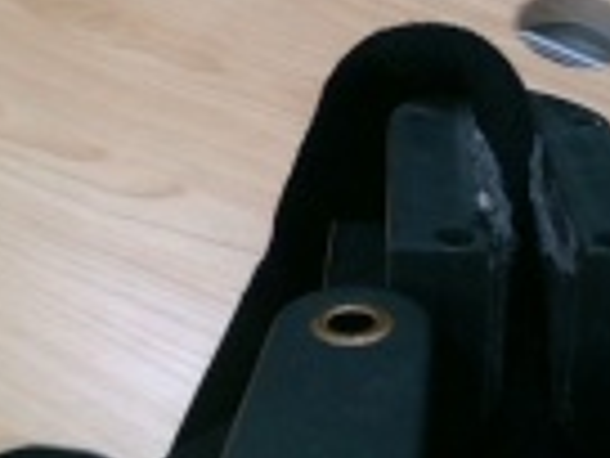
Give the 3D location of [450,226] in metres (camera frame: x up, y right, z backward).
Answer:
(0.000, 0.013, -0.084)

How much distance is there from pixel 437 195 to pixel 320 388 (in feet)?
0.091

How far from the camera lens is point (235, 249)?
0.322 metres

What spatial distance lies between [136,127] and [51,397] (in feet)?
0.355

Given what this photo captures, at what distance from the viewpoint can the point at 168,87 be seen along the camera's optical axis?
1.213 ft

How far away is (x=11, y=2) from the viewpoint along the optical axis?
1.322ft

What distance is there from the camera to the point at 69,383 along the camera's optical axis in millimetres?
293

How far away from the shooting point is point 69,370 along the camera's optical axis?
29.6 centimetres

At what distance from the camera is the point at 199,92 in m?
0.368

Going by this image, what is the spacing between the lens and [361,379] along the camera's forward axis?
68 mm

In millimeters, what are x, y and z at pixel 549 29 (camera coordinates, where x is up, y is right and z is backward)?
(85, 104, -401)

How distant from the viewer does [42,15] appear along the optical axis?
397 millimetres

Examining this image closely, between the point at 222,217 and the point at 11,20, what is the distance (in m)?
0.137
